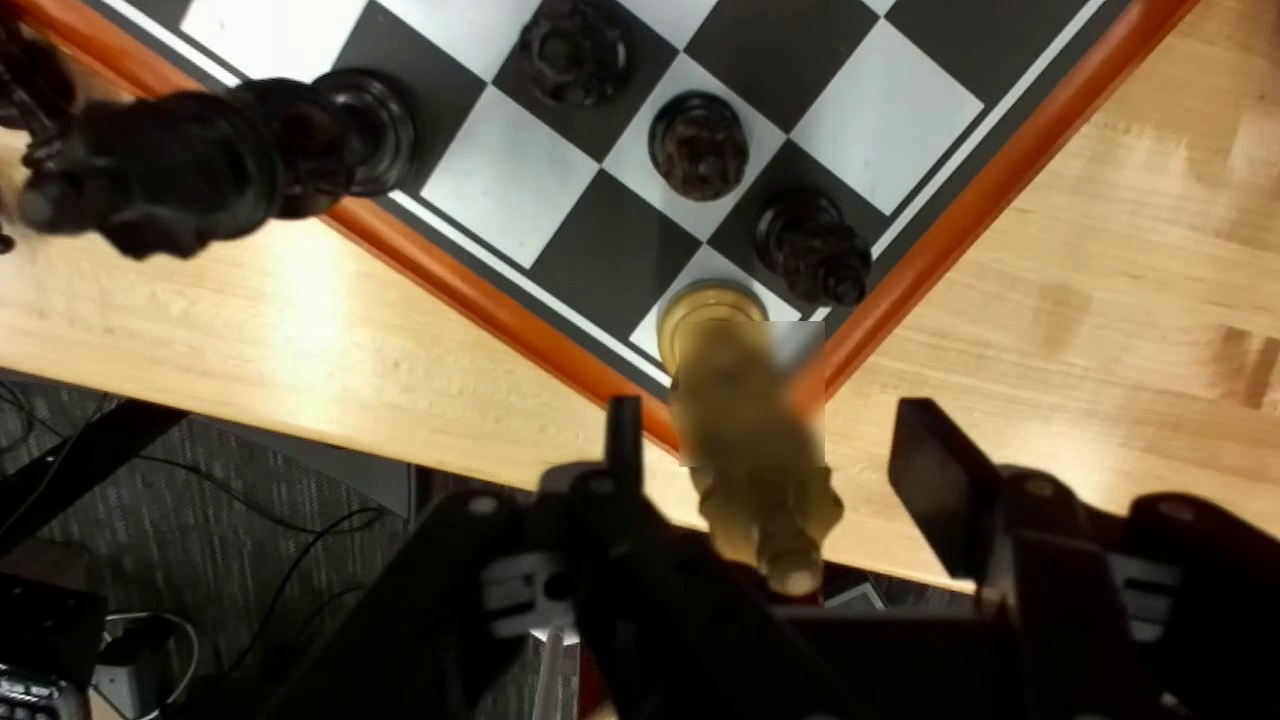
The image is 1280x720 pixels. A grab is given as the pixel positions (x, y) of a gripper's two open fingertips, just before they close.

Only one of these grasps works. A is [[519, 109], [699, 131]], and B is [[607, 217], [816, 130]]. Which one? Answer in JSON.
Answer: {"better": "B", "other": "finger_hits_object"}

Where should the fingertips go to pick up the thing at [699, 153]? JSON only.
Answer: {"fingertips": [[625, 187], [778, 111]]}

